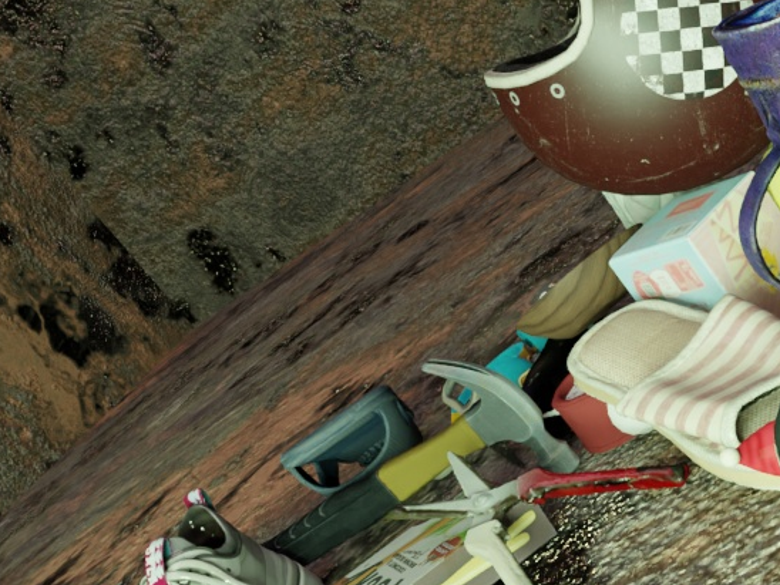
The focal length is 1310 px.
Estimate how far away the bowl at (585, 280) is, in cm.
94.9
